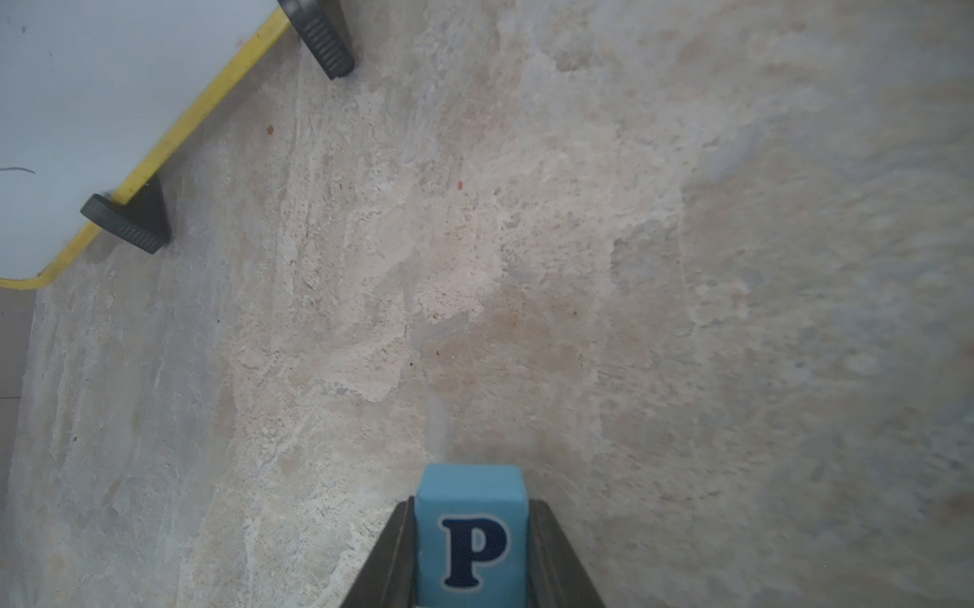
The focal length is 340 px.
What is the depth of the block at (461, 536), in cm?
7.7
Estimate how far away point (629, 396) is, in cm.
10.0
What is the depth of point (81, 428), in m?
0.224
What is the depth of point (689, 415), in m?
0.094
